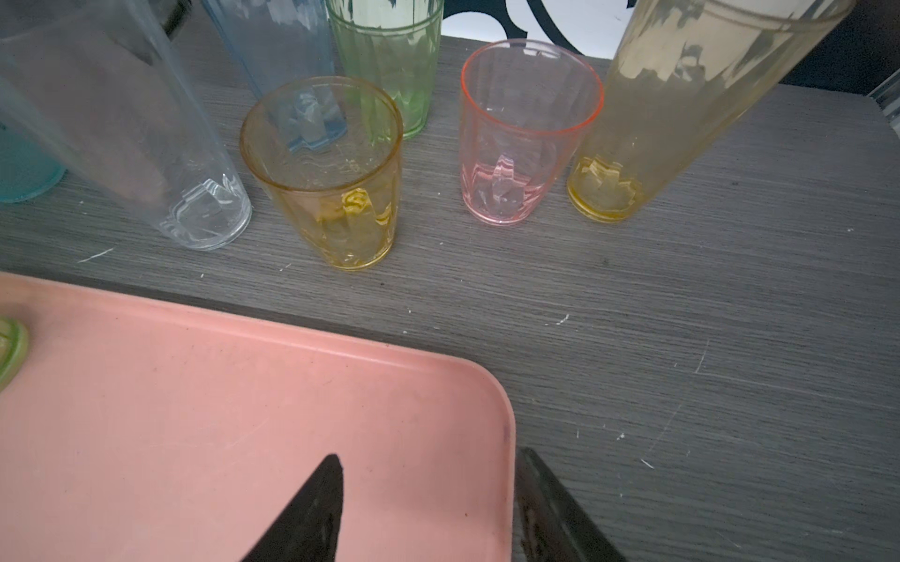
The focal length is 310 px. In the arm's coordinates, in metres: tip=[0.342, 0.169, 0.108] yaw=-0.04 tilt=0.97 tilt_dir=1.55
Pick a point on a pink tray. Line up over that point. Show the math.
Pink tray: pixel (173, 412)
Spot straight below the gripper: (432, 465)
Gap right in the image ≈ -0.153 m
Gap up in the image ≈ 0.028 m
Image right, in the arm's axes = (cos(yaw), sin(yaw)) = (cos(-0.04), sin(-0.04)) = (0.999, -0.040)
Image up, in the arm's axes = (-sin(yaw), cos(yaw)) = (0.040, 0.999)
Move = gap right · image right + gap up · image up = -0.153 · (0.999, -0.040) + 0.028 · (0.040, 0.999) = (-0.152, 0.034) m
New position = tip + move = (0.342, 0.169) + (-0.152, 0.034) = (0.190, 0.203) m
Distance to move = √((-0.152)² + 0.034²) = 0.156 m
Already lined up (within 0.02 m)? 0.156 ≥ 0.02, so no
